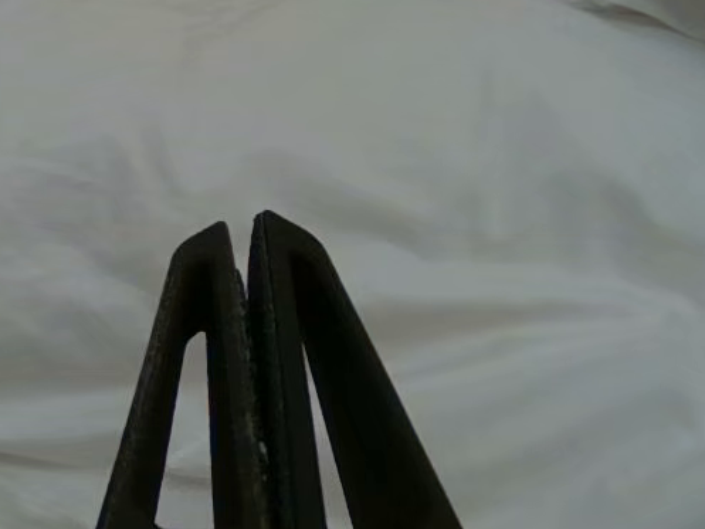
Query: Estimate the real-world distance between the surface at (593, 10) and the surface at (36, 372). Roughly is fine.
Result: 0.37m
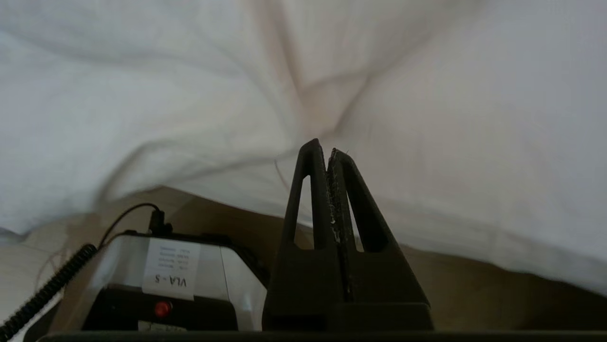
Query: Estimate the real-world distance between the surface at (530, 219) and the surface at (356, 107). Roughly is fine.
Result: 0.16m
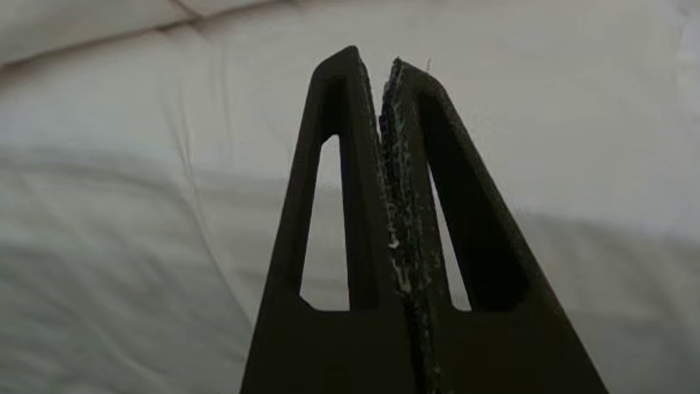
Query: Estimate the real-world distance between the surface at (39, 314) and the surface at (244, 140). Roughly is fine.
Result: 0.18m
